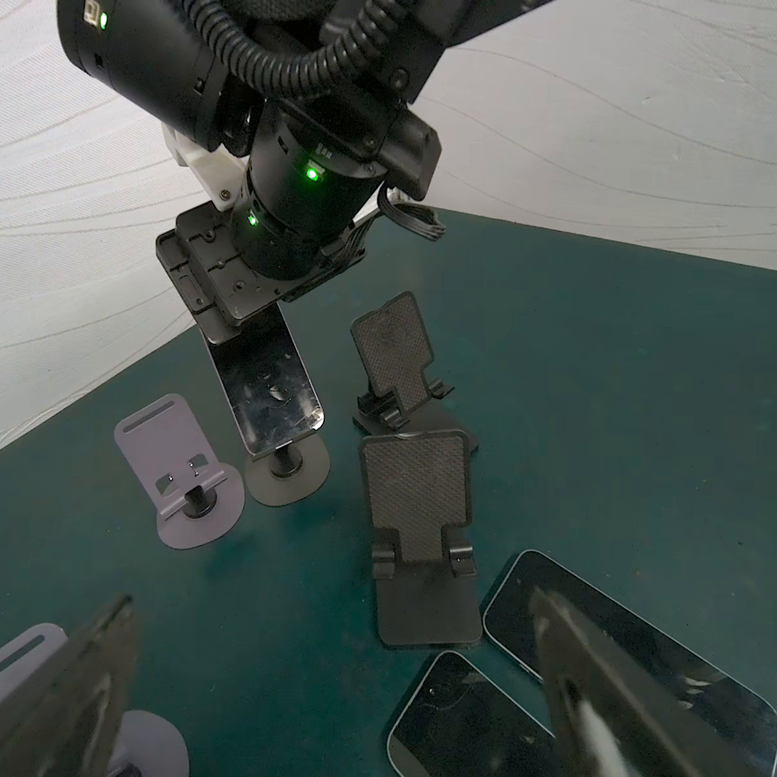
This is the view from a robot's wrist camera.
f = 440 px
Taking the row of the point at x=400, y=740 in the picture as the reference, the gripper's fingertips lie above it.
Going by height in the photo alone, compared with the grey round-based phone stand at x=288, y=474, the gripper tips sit lower.
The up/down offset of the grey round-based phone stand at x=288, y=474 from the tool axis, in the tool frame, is 17.8 centimetres down.
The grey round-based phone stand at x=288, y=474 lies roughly 32.3 centimetres from the fingertips.
